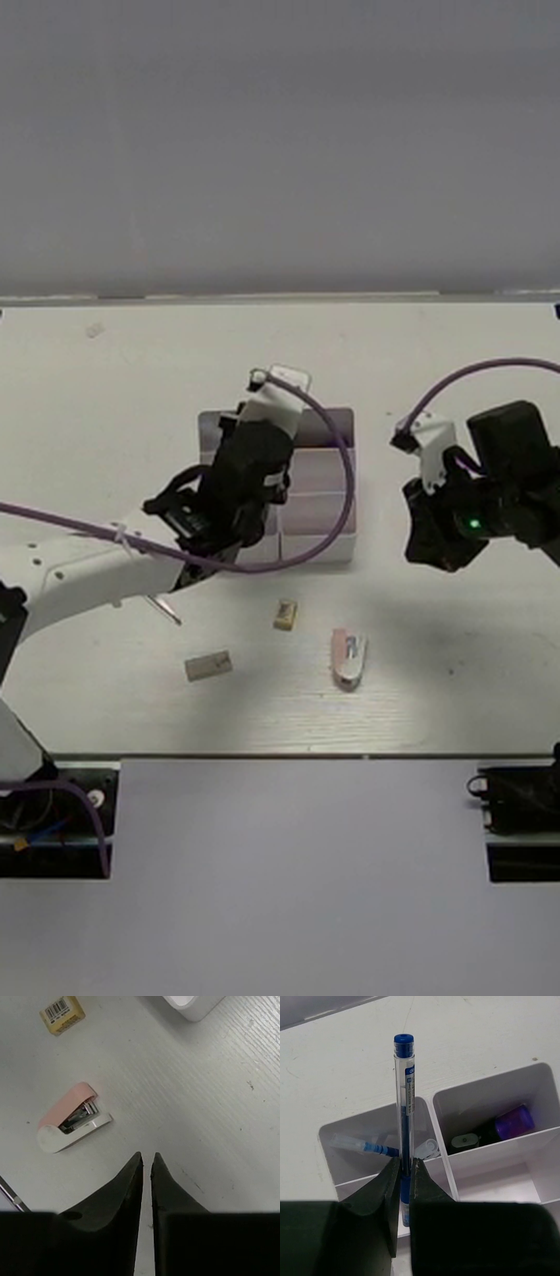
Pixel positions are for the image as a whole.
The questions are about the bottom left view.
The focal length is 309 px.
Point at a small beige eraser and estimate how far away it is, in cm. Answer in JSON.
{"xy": [62, 1013], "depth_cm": 25.9}
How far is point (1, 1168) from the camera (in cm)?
31.7
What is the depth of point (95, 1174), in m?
0.294
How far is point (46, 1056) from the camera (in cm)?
28.3
